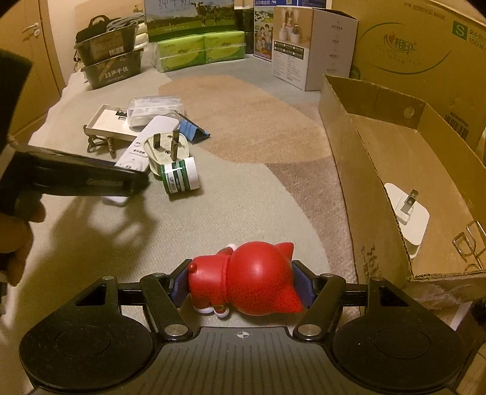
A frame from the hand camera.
**To move the view from the red-hooded plastic cat figurine at pixel x=252, y=277 over to the white charger at pixel x=412, y=215, should the camera pan right or left?**
Right

**If the photo were rotated 90 degrees counterclockwise, would the red-hooded plastic cat figurine at pixel x=252, y=277 appear below or above the white charger at pixel x=412, y=215?**
Below

**If rows were numbered upward starting from the bottom edge, which of the white charger at pixel x=412, y=215 or the red-hooded plastic cat figurine at pixel x=252, y=277 would be in a lower-numbered row?**
The red-hooded plastic cat figurine

**Within the frame, could more equal-width items be lined up side by side to the right of the cardboard box at pixel x=395, y=44 than to its left?**
No

